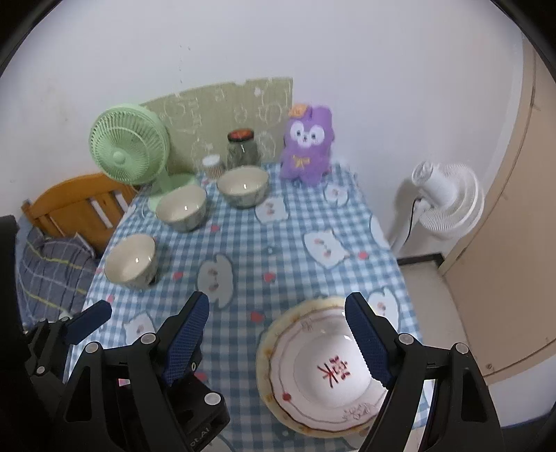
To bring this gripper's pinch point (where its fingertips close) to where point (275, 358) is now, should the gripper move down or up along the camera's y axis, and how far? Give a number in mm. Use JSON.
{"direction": "down", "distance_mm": 118}

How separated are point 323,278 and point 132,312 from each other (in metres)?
0.382

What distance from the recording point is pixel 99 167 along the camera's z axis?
1.231ft

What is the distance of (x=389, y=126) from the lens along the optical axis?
0.553 meters

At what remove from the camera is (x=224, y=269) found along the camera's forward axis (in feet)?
1.327

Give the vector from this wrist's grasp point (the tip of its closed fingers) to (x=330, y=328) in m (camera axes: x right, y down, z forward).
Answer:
(0.078, 0.092, 0.155)

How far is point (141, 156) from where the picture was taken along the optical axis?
1.207 ft

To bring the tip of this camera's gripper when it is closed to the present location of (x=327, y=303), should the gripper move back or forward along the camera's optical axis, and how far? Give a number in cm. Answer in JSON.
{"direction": "forward", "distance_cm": 17.6}

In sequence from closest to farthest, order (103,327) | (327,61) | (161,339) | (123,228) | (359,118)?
(161,339)
(103,327)
(327,61)
(123,228)
(359,118)

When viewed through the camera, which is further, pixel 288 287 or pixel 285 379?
pixel 288 287

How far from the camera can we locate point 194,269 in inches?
15.99

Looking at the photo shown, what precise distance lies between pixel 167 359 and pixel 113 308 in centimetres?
42.3

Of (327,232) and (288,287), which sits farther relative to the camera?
(327,232)

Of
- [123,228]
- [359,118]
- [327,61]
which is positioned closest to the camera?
[327,61]

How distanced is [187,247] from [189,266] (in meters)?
0.052

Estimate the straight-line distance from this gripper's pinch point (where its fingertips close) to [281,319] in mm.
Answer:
184

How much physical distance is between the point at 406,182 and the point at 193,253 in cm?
79.7

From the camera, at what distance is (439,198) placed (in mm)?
531

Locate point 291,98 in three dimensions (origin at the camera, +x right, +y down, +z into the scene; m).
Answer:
(0.041, -0.387, 0.498)

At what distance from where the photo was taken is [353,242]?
1.430 ft

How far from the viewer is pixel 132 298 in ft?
1.178

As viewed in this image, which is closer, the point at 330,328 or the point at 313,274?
the point at 330,328

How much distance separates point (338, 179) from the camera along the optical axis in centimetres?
58.4

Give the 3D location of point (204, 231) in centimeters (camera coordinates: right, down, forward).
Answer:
(-16.5, -1.7, 47.5)

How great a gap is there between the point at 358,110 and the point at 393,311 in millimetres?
548

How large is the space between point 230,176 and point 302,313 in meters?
0.375

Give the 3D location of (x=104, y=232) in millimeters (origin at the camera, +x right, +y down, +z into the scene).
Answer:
(-811, -33, 773)
